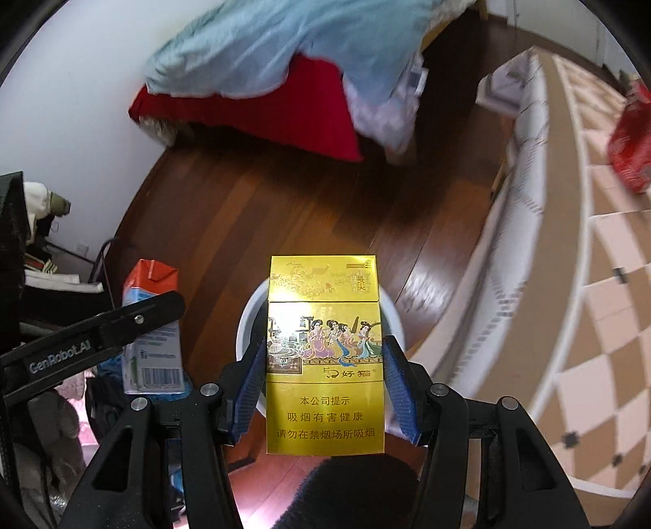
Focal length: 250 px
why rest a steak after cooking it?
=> so it keeps its juices
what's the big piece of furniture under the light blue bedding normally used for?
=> sleeping on
Give me the range from the camera to point (135, 210). In m, please.
=> about 1.236 m
What's the distance to the bin at (247, 321) from the camera position? In m, please.
=> about 0.372 m
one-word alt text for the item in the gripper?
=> Cigarettes
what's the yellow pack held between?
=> the two gripper jaws
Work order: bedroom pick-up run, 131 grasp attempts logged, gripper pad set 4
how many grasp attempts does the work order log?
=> The work order logs 131 grasp attempts.
